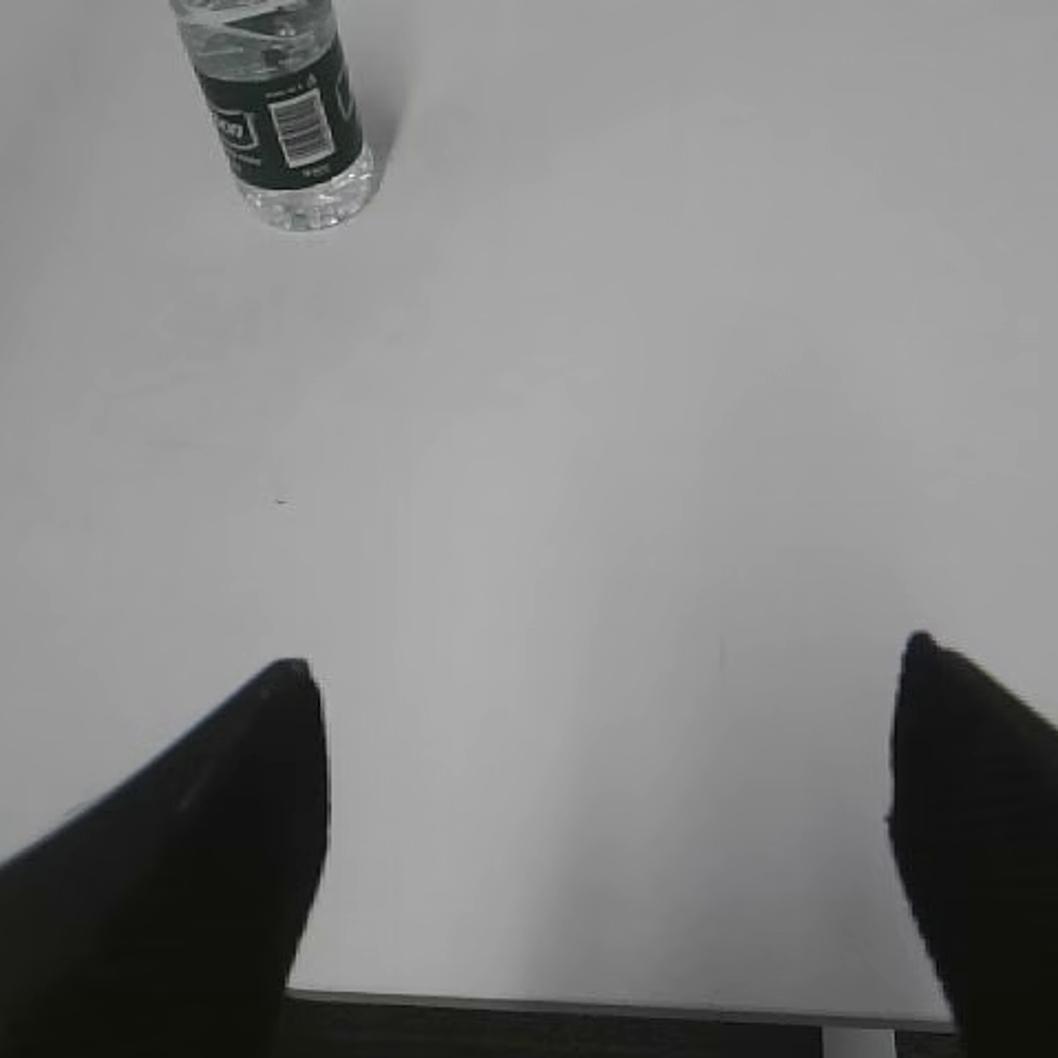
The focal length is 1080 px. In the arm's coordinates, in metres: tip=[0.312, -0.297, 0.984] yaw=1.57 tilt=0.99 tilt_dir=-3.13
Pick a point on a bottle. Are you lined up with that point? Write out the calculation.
Bottle: at (283, 124)
Where the gripper would land if lowered straight down: (615, 1005)
Gap right in the image ≈ -0.127 m
Gap up in the image ≈ 0.314 m
Image right, in the arm's axes = (cos(yaw), sin(yaw)) = (cos(1.57), sin(1.57)) = (0.001, 1.000)
Image up, in the arm's axes = (-sin(yaw), cos(yaw)) = (-1.000, 0.001)
Move = gap right · image right + gap up · image up = -0.127 · (0.001, 1.000) + 0.314 · (-1.000, 0.001) = (-0.314, -0.127) m
Goal = tip + move = (0.312, -0.297) + (-0.314, -0.127) = (-0.002, -0.424) m
Length of the move = √((-0.314)² + (-0.127)²) = 0.339 m
Lined up (within 0.02 m)? 0.339 ≥ 0.02, so no
